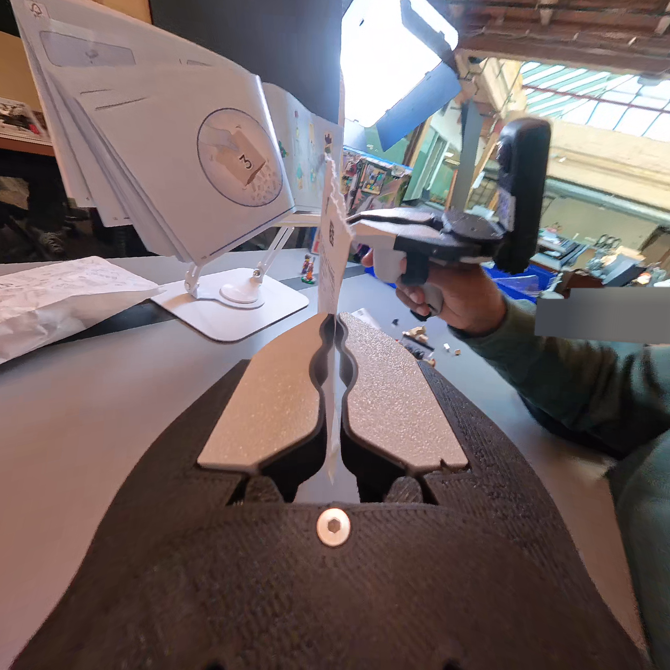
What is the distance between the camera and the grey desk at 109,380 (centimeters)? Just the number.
27.6

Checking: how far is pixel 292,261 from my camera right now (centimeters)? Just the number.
70.6

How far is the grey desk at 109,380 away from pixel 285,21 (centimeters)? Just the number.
43.6

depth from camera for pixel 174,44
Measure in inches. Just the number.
9.0

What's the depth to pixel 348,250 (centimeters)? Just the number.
10.4

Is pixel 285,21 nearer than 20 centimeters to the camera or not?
Nope

